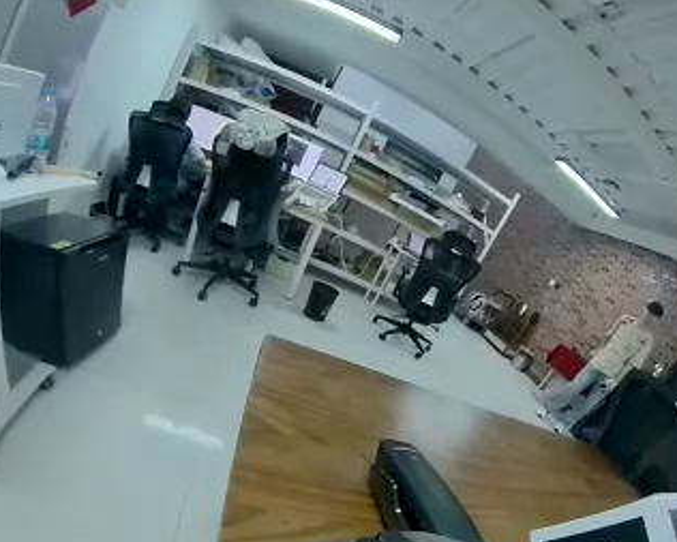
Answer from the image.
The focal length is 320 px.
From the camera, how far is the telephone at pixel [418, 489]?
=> The depth is 21.6cm.
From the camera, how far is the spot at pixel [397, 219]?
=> The depth is 324.5cm.
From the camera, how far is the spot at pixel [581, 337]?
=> The depth is 315.3cm.
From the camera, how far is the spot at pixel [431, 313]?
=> The depth is 243.2cm.
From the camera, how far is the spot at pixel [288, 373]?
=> The depth is 39.9cm.
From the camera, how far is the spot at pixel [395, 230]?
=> The depth is 352.7cm.
